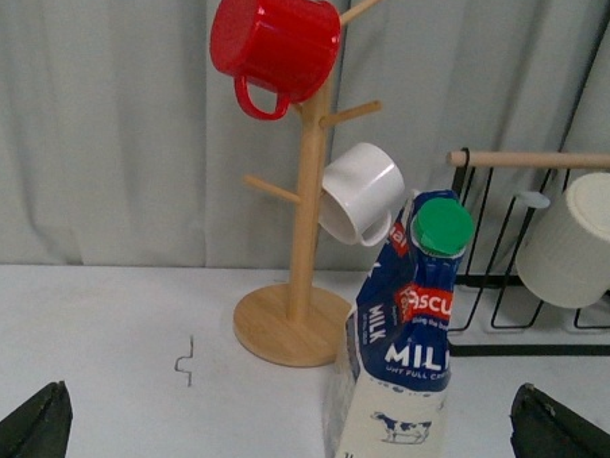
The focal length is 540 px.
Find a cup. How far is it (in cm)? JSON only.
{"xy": [362, 184], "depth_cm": 46.4}
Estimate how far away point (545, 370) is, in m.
0.50
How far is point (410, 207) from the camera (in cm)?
32.8
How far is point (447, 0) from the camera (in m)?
0.45
